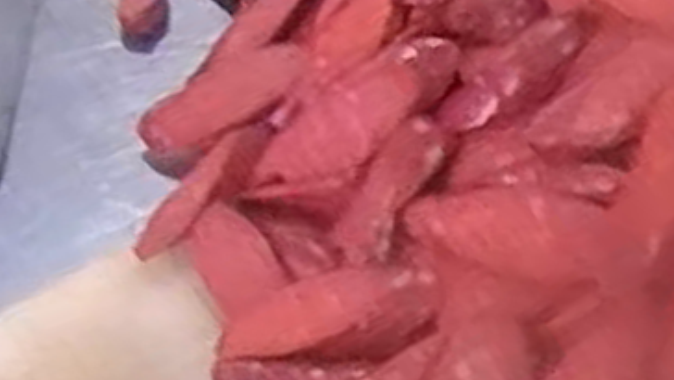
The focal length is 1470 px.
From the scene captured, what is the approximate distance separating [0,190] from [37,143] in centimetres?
3.4

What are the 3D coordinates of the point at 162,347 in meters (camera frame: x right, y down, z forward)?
(-0.077, 0.070, 0.656)

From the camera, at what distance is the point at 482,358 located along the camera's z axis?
586mm

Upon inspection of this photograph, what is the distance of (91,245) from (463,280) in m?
0.214

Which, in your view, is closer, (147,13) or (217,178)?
(217,178)

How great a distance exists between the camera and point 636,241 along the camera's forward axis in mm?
584

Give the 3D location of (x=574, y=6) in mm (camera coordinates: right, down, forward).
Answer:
(104, -80, 642)

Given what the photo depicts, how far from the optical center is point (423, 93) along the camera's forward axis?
653mm

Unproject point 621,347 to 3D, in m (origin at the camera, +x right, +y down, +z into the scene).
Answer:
(0.111, 0.061, 0.578)

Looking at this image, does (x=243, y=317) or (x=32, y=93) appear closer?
(x=243, y=317)

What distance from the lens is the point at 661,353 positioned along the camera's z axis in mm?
573

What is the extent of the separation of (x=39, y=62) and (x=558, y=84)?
0.333 m

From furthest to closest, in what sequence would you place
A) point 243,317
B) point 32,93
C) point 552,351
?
point 32,93 → point 243,317 → point 552,351

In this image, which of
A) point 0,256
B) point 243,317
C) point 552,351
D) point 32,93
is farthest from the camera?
point 32,93

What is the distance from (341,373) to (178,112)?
21.5 cm

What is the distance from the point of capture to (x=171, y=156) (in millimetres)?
755

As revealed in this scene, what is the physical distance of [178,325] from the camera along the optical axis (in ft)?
2.168

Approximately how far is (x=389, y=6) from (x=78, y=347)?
216 mm

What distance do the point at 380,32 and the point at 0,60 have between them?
24.0 cm

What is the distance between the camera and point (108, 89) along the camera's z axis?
817 mm

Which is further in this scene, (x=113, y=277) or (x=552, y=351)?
(x=113, y=277)

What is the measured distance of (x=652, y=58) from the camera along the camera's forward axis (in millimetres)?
597

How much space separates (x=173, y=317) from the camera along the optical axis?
0.665m
